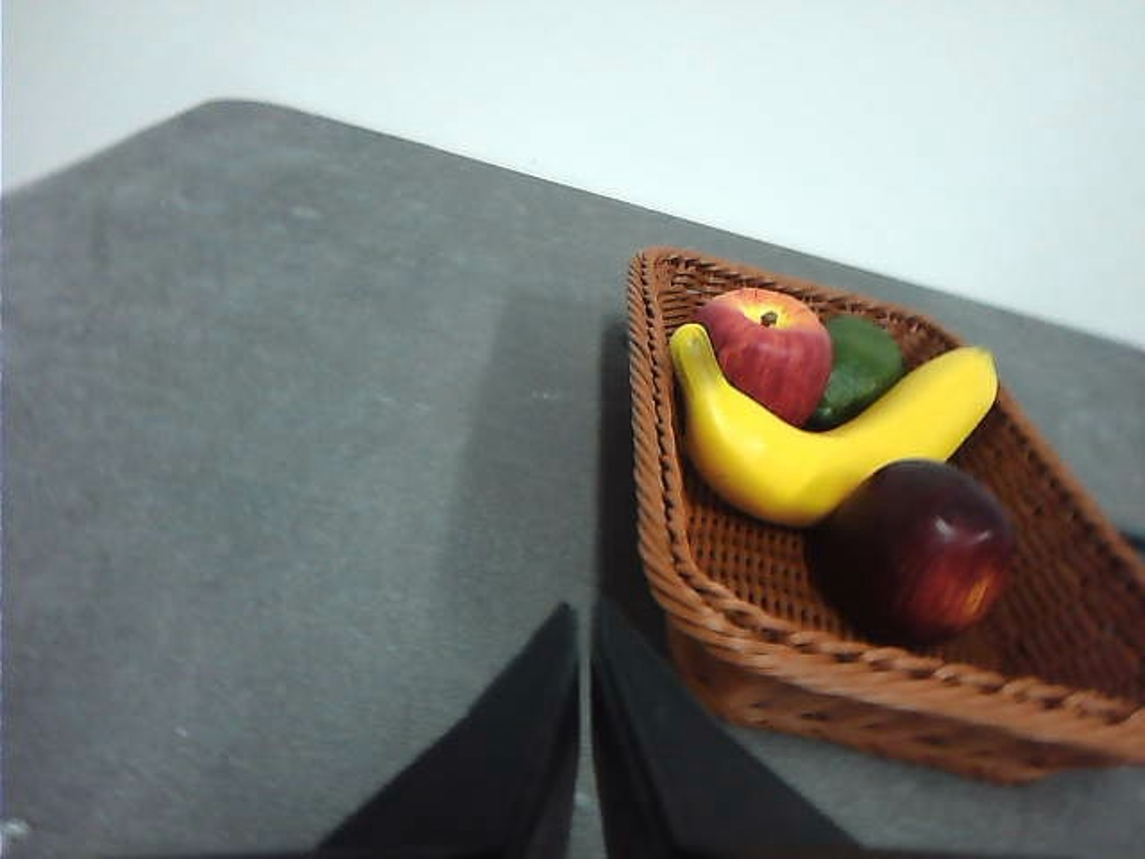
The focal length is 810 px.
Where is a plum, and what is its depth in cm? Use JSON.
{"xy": [918, 546], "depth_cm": 28.0}
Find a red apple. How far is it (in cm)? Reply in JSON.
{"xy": [768, 348], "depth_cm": 34.5}
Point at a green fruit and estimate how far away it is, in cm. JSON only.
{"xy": [863, 365], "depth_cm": 39.7}
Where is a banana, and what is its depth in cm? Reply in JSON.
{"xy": [807, 448], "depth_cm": 32.4}
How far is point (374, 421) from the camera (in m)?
0.35
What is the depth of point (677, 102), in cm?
66.6
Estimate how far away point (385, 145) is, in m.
0.66
